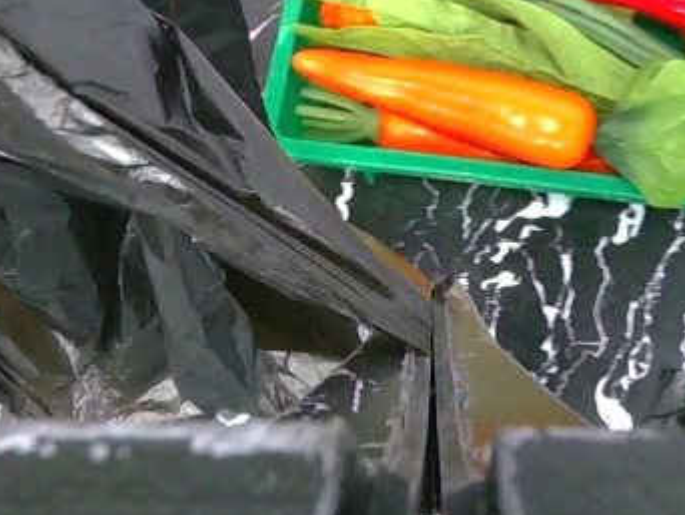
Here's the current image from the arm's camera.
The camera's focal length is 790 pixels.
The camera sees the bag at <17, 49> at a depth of 0.098 metres.
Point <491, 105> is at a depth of 0.423 metres.
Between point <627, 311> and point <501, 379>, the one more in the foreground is point <501, 379>.
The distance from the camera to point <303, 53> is 0.458 metres.
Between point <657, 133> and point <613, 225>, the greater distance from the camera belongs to point <613, 225>.
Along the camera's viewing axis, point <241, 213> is 0.101 metres out.
